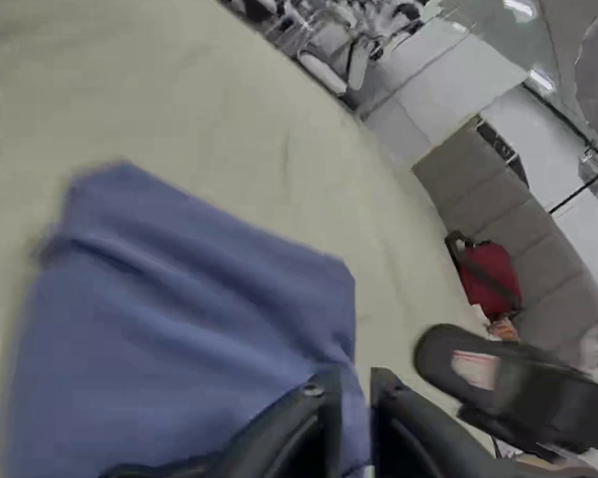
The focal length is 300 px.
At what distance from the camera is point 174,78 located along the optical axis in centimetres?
32.3

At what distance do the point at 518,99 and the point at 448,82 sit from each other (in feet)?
18.29

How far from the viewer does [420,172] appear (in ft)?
3.97

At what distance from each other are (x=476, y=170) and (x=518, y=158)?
338.8 cm

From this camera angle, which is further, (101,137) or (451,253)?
(451,253)

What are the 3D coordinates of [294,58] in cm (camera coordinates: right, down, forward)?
(-9.2, -149.2, 222.1)

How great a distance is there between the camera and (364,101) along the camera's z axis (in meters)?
3.40

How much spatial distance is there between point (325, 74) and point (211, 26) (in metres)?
1.91

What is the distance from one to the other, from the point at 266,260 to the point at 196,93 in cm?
24.5

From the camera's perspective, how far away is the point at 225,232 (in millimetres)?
242

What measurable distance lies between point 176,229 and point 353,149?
2.049ft

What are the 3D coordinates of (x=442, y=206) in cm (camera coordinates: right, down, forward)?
(54.7, -12.7, 106.1)

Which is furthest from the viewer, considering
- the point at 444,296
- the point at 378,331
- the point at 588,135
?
the point at 588,135

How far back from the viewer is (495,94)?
7.071ft

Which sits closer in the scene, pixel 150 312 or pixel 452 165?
pixel 150 312

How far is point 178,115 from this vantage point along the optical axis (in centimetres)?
29.1

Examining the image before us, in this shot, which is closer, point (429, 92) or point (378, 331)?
point (378, 331)

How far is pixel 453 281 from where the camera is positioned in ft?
2.32

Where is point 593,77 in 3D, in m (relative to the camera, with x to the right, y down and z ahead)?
(1.320, -0.786, 0.784)

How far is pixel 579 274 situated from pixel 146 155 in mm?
1026

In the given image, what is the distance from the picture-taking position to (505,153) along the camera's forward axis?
11.120 ft

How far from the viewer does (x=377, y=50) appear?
7.129 feet

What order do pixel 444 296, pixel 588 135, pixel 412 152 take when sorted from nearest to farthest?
pixel 444 296 < pixel 412 152 < pixel 588 135
